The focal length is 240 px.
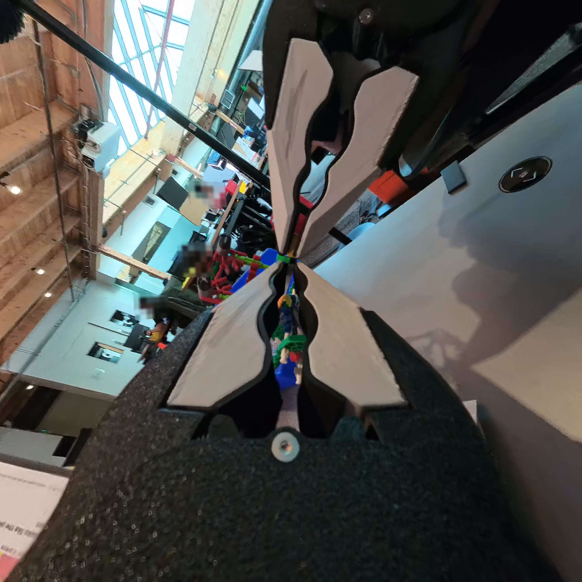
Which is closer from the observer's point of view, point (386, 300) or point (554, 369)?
point (554, 369)

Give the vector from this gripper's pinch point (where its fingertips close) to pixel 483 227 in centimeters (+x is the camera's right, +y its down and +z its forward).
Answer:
(17.8, -4.3, 7.4)

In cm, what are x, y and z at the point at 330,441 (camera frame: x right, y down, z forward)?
(0.8, 3.2, 5.2)

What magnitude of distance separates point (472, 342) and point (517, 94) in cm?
19.8

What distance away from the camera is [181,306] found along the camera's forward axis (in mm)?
3509

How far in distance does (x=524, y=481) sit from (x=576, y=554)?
28 millimetres

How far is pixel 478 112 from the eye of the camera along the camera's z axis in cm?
19.0

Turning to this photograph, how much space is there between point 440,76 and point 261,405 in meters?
0.157

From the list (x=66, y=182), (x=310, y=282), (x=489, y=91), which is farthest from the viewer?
(x=66, y=182)

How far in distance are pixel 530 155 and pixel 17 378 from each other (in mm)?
7680

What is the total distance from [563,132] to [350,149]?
0.225m

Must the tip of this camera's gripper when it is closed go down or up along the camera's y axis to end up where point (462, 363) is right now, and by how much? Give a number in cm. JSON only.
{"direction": "down", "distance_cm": 7.2}

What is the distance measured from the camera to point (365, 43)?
0.117 meters

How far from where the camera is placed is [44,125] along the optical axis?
334.5 centimetres

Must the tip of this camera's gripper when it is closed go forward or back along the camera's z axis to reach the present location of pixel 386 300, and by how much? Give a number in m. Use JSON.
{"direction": "forward", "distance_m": 0.131}

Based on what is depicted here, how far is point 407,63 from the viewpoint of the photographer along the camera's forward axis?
0.112 m

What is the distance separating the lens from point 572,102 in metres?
0.210

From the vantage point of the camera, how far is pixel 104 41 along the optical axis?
9.927ft

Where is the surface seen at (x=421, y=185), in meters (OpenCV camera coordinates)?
(0.738, -0.594, 1.381)

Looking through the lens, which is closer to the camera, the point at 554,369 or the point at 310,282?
the point at 310,282

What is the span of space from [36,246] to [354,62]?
22.589 feet

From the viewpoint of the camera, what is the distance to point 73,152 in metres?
4.267

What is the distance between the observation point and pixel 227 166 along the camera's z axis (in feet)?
9.397

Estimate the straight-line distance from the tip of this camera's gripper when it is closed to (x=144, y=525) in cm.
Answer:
12.6

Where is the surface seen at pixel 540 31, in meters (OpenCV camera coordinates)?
(0.164, -0.171, 0.161)

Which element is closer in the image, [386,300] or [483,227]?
[483,227]

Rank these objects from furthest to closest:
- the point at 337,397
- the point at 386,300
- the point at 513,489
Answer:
1. the point at 386,300
2. the point at 513,489
3. the point at 337,397
